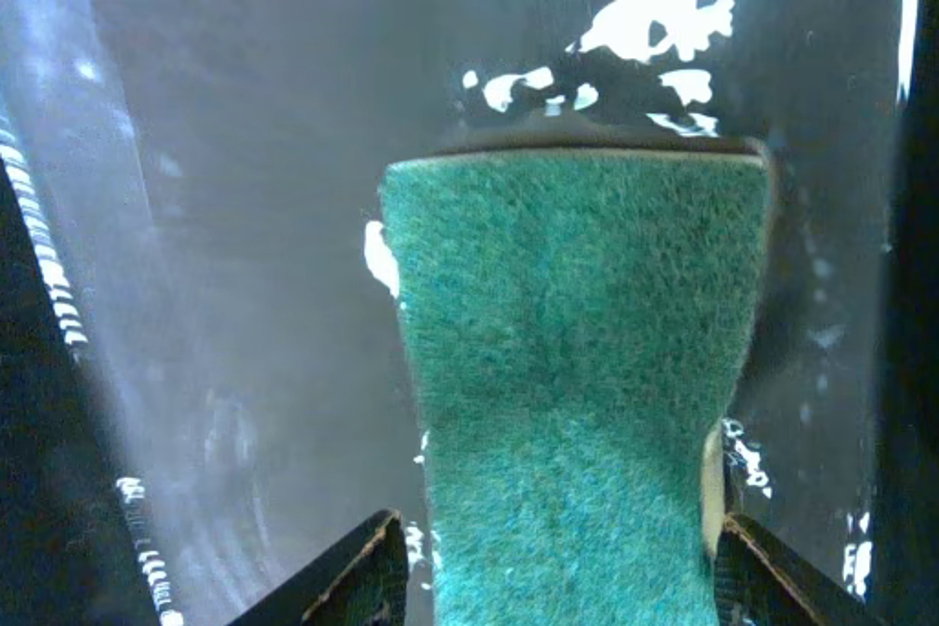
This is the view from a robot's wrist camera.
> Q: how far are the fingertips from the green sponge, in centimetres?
approximately 4.8 cm
